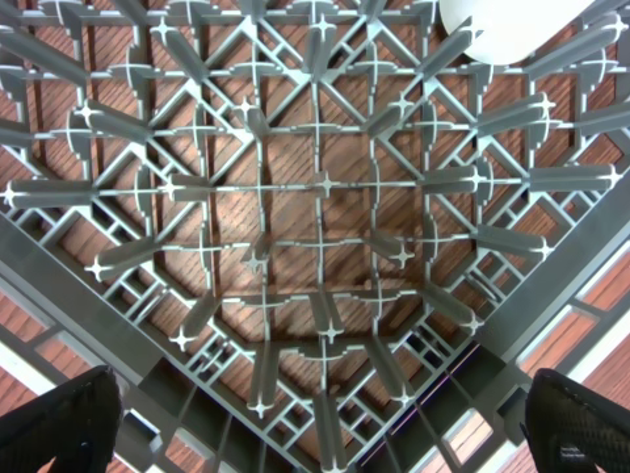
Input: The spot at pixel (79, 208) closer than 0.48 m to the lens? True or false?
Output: true
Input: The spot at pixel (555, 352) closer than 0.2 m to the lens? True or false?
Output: false
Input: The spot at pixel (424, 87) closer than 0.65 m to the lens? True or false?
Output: true
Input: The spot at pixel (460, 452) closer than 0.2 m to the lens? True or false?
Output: false
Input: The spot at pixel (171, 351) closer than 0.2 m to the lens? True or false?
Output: false
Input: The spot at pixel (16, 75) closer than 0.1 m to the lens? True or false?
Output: false
